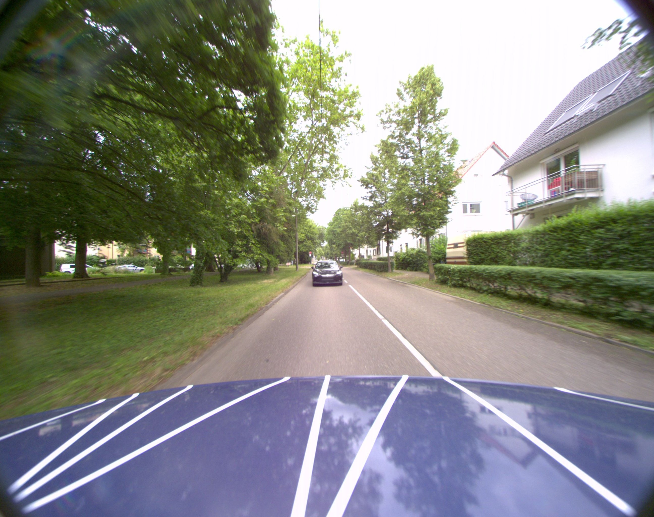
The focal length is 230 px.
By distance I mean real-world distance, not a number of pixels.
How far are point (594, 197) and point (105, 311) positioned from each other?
19399mm

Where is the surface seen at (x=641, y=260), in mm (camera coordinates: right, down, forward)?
(8576, -20, 6298)

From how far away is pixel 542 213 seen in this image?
478 inches

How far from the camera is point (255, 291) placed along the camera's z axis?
11834mm

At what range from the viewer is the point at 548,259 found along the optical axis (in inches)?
354

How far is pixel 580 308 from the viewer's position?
16.8ft

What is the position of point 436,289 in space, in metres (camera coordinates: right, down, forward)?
(4.96, 1.30, 10.53)

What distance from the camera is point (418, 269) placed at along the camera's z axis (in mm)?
21543

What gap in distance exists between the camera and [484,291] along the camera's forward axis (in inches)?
304

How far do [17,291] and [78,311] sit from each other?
29.0 feet

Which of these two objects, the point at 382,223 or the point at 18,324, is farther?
the point at 382,223

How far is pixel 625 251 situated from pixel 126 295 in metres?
19.4

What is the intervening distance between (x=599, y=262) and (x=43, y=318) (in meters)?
18.0

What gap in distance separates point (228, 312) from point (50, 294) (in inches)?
472

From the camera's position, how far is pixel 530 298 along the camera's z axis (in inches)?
236

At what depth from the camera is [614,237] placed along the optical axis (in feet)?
22.5

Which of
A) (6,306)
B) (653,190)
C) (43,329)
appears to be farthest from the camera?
(6,306)

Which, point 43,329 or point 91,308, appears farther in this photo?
point 91,308

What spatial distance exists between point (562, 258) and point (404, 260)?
16666 millimetres

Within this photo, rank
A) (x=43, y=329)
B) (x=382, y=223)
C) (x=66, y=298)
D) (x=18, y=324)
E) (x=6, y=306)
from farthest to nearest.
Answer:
(x=382, y=223), (x=66, y=298), (x=6, y=306), (x=18, y=324), (x=43, y=329)

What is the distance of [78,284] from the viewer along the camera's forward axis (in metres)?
15.5

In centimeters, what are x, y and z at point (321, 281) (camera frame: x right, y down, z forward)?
(-39, 116, 1309)

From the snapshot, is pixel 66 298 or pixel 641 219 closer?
pixel 641 219
